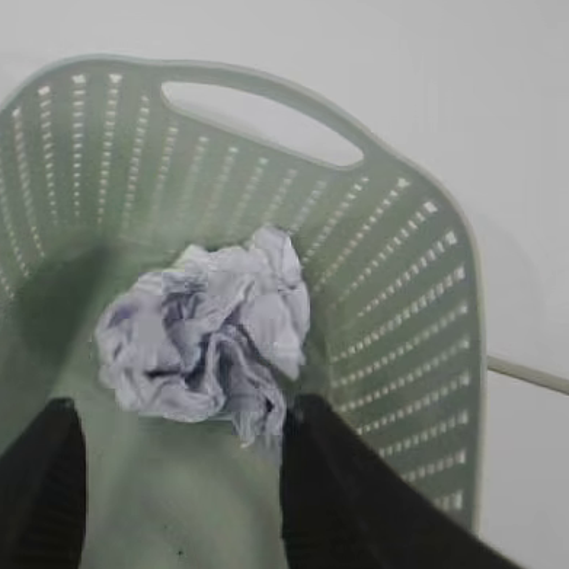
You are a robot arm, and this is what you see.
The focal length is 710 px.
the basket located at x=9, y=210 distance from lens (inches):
9.3
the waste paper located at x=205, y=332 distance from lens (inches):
9.3
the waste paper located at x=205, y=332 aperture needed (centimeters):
6.6
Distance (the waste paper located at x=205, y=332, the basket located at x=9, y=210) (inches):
3.0
